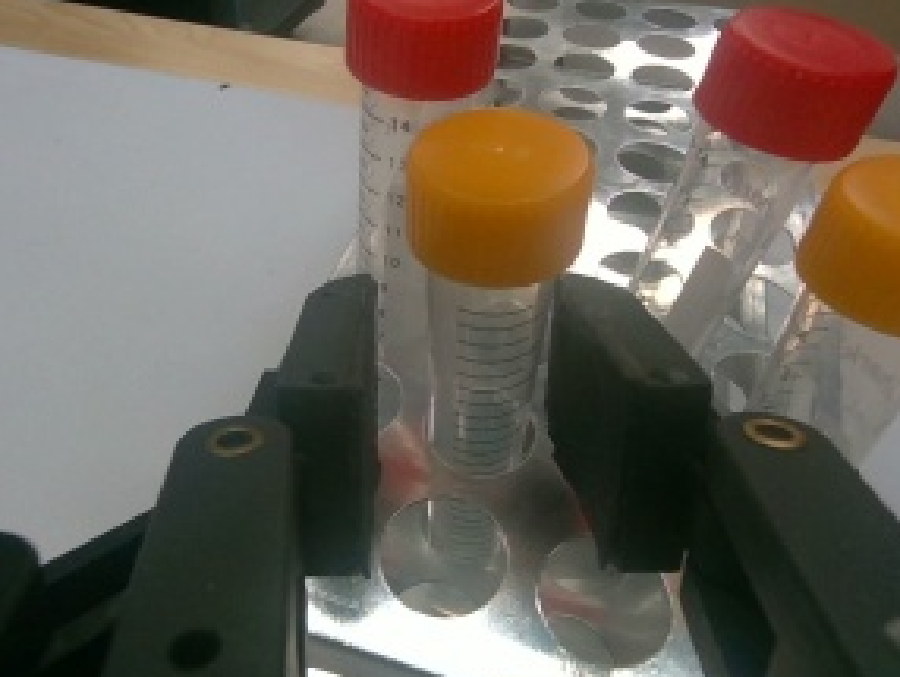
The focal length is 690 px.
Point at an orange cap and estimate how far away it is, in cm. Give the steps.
Location: (501, 159)
Edges: (410, 198), (590, 198)
Apparent size = 590 - 410 = 180 px
Actual size ≈ 1.9 cm
Depth = focal length * actual size / apparent size = 690 * 1.9 / 180 = 7.3 cm
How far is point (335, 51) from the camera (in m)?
0.414
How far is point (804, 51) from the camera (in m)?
0.081
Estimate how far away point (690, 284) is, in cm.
9.0
